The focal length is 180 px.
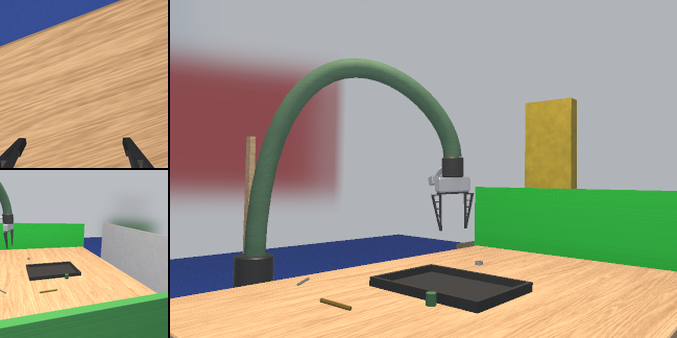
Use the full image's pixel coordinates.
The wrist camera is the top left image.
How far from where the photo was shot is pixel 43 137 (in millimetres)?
227

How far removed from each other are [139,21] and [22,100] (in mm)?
157

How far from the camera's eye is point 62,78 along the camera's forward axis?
0.667 feet

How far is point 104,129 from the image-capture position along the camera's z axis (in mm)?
225

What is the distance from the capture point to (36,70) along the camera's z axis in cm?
20.0

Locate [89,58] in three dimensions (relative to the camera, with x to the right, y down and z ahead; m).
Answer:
(0.006, -0.028, 0.197)

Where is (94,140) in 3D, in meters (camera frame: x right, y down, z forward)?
(0.013, 0.072, 0.230)

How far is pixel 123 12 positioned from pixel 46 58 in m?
0.094

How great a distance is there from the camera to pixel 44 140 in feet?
0.747

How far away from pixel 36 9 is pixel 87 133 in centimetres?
69.7

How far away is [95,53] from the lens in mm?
196

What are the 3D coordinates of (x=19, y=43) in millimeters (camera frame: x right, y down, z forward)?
(-68, -43, 190)

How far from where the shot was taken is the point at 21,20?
0.784 metres

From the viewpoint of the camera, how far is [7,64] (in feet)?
0.645

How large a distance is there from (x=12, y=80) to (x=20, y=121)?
0.053 metres

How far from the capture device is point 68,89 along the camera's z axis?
8.17 inches
